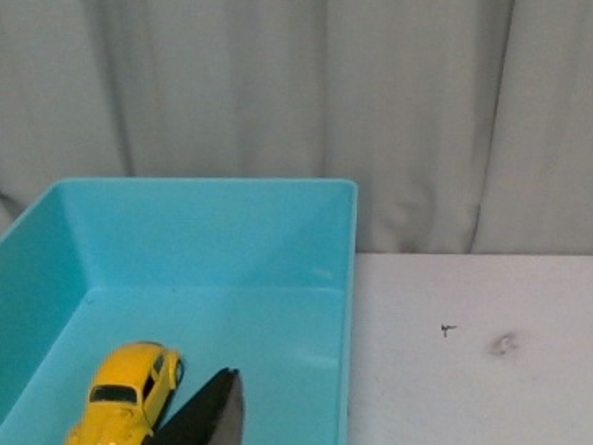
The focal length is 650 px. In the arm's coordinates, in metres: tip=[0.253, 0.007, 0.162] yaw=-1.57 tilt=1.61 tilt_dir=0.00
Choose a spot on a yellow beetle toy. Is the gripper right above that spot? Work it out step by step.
Yellow beetle toy: at (122, 405)
Going straight down, the gripper lands: below the image
Gap right in the image ≈ -0.144 m
Gap up in the image ≈ 0.216 m
Image right, in the arm's axes = (cos(yaw), sin(yaw)) = (cos(-1.57), sin(-1.57)) = (0.001, -1.000)
Image up, in the arm's axes = (-sin(yaw), cos(yaw)) = (1.000, 0.001)
Move = gap right × image right + gap up × image up = -0.144 × (0.001, -1.000) + 0.216 × (1.000, 0.001) = (0.216, 0.144) m
Target = tip + move = (0.253, 0.007) + (0.216, 0.144) = (0.469, 0.151) m
Length of the move = √(0.216² + 0.144²) = 0.260 m
Lined up (within 0.02 m)? 0.260 ≥ 0.02, so no
